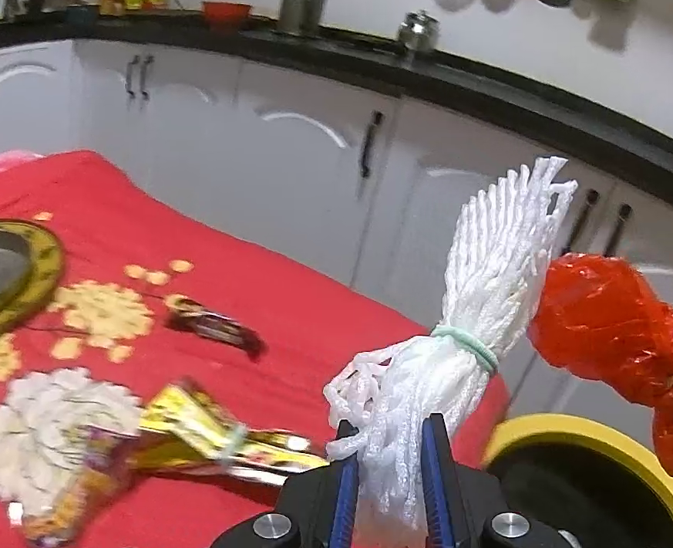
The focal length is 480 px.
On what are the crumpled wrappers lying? On the red tablecloth.
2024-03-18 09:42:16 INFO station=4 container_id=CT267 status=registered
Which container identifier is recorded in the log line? The recorded container identifier is CT267.
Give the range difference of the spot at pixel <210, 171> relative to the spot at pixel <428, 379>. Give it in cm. approximately 99.0 centimetres
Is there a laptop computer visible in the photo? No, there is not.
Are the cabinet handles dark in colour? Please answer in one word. Yes
